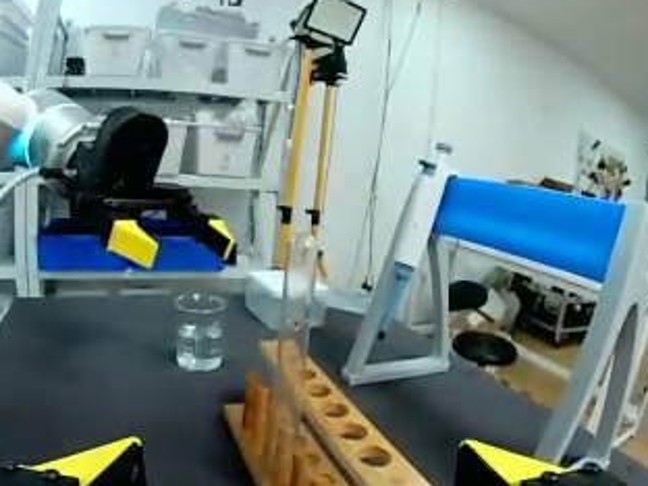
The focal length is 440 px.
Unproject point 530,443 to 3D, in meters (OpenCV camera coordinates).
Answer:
(0.233, 0.215, 0.411)

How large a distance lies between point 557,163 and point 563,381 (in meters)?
2.231

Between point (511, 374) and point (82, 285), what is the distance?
253.5 cm

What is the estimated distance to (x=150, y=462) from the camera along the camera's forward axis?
0.324m

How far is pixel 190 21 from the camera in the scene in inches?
86.16

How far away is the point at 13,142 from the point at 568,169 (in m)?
4.437

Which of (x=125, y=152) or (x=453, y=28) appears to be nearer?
(x=125, y=152)

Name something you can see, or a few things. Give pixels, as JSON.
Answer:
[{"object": "rack", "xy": [329, 472]}]

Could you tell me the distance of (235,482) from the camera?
0.317 metres

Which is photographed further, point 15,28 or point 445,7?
point 445,7

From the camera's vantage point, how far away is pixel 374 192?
2.860 metres

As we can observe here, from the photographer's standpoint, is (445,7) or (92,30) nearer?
(92,30)

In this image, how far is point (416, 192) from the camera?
1.591 ft

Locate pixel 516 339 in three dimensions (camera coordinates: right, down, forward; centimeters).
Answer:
(147.7, 70.4, 306.7)

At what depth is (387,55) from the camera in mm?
2760

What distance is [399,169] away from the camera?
295.0 centimetres

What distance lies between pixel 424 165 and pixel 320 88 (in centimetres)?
227.1

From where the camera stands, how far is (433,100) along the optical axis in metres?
2.993
